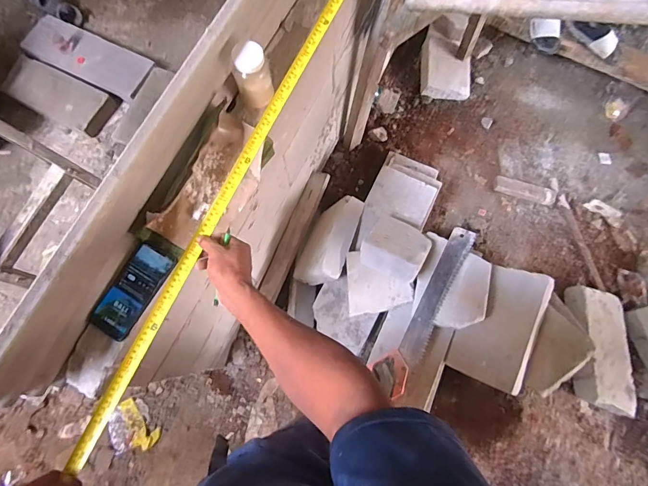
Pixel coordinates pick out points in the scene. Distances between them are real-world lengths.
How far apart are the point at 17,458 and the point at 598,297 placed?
78.67 inches

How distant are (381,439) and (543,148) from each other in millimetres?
1632

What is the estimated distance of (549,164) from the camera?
1542 mm

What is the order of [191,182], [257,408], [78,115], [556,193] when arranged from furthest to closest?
[78,115] > [556,193] > [257,408] > [191,182]

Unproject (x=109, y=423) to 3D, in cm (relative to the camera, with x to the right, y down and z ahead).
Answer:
(-75.1, 63.6, 134.3)

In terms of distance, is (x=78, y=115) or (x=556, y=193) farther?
(x=78, y=115)

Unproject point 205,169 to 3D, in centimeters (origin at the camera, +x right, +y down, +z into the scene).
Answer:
(-22.0, -13.6, 70.7)

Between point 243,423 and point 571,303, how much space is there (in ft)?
3.908

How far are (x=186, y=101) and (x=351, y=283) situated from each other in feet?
2.258

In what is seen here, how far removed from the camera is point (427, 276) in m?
1.092

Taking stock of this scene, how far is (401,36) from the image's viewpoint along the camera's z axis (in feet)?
3.349

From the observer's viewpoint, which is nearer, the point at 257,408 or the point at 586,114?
the point at 257,408

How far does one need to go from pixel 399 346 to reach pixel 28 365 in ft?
2.719

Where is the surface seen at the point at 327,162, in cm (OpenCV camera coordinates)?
(1.2, -29.3, 138.4)

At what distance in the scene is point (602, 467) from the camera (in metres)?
1.200

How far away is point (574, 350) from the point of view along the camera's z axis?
97.3 centimetres

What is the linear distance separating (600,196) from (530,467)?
107.4 cm

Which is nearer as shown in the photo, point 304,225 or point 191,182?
point 191,182

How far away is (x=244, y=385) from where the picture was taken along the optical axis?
1.321 metres

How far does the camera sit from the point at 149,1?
186.8 centimetres

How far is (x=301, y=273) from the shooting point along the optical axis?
1251mm

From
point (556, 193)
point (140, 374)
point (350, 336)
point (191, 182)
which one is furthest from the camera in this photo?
point (556, 193)

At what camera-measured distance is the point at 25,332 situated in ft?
1.636
